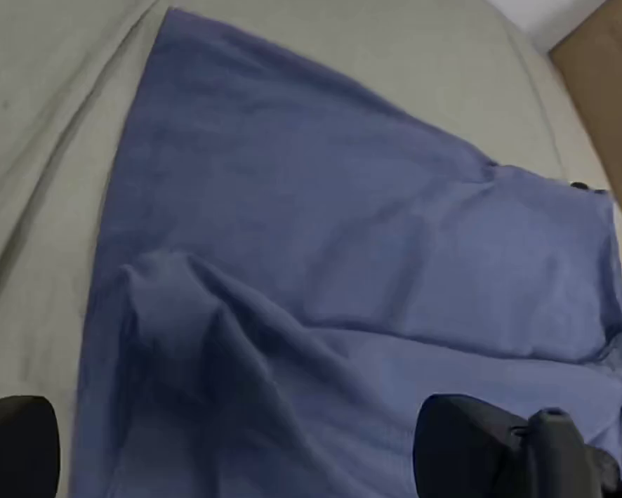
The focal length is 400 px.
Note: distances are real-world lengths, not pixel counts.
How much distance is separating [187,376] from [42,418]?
71 mm

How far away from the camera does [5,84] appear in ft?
0.461

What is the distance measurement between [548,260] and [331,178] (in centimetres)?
25.6

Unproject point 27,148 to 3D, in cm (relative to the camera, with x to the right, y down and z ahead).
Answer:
(-12.2, -4.3, 13.9)

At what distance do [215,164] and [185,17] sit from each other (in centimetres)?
11.6

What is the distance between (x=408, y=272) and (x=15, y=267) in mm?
205

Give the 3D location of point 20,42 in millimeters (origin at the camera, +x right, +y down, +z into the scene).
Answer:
(-149, -109, 151)

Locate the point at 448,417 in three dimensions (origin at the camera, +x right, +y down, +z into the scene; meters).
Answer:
(0.035, 0.041, 0.091)

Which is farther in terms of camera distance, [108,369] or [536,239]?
[536,239]

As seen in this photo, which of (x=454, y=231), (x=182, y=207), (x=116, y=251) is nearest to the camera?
(x=116, y=251)

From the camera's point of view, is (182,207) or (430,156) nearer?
(182,207)

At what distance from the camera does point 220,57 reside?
220 mm

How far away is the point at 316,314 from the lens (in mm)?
189

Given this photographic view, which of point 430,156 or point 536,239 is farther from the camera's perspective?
point 536,239

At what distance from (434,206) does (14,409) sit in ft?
0.878

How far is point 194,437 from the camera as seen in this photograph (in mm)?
138

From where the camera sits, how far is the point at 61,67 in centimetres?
16.1

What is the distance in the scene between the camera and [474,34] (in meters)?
0.541

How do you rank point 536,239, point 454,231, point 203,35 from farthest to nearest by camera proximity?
1. point 536,239
2. point 454,231
3. point 203,35

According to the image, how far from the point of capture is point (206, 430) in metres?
0.142

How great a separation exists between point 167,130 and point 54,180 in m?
0.062

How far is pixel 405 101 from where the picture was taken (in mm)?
314

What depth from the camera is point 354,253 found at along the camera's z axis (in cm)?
21.8
